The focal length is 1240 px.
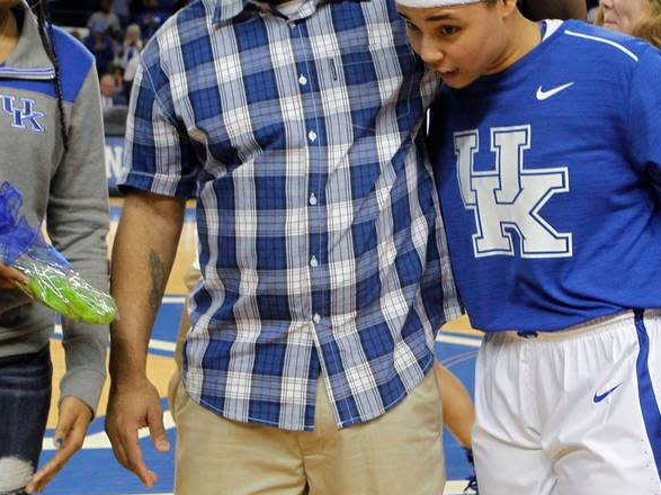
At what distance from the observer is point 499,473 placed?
83.2 inches

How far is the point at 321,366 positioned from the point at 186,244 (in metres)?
7.69

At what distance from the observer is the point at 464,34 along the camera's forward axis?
6.39ft

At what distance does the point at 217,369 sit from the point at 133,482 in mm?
2393

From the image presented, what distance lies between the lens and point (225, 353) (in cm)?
210

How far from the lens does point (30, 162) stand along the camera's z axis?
2095 millimetres

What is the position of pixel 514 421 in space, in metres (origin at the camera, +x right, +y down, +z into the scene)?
(0.31, 0.29, 2.10)

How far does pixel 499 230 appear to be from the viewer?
6.82 feet

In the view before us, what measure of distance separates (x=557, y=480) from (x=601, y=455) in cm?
12

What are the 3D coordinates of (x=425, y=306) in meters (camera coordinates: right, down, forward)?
(0.17, 0.10, 2.19)

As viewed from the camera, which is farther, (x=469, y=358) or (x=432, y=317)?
(x=469, y=358)

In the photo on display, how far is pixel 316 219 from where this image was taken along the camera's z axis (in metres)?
2.03

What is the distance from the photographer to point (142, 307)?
2.19 metres

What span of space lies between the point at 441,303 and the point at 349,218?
0.29 m

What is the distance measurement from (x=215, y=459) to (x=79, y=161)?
57 cm

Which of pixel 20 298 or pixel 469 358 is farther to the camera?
pixel 469 358

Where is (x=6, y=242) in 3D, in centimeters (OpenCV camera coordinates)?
(-50, -1, 192)

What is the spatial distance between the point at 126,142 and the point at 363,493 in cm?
73

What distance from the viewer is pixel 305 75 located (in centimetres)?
205

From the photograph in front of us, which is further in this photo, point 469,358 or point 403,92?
point 469,358

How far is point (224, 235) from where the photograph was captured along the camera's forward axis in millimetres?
2090
